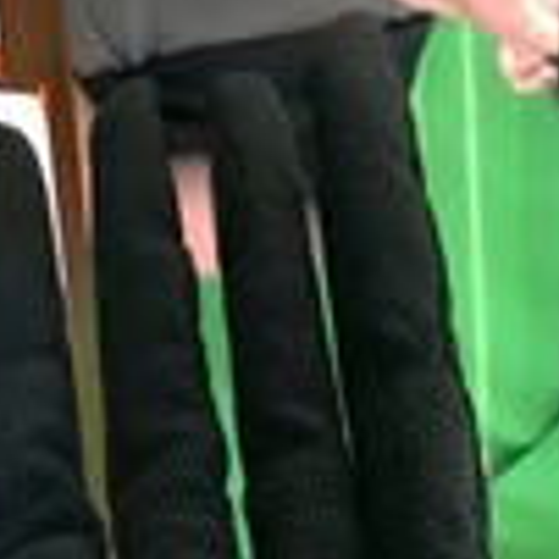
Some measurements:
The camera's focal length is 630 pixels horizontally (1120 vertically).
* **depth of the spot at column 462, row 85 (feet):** 4.6
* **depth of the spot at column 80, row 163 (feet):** 1.6
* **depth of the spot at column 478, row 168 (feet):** 4.6
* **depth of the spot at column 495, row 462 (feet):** 4.7
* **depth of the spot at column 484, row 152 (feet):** 4.6
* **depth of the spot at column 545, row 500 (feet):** 4.7
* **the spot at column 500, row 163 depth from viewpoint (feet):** 4.6
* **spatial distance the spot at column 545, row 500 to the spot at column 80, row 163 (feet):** 4.2
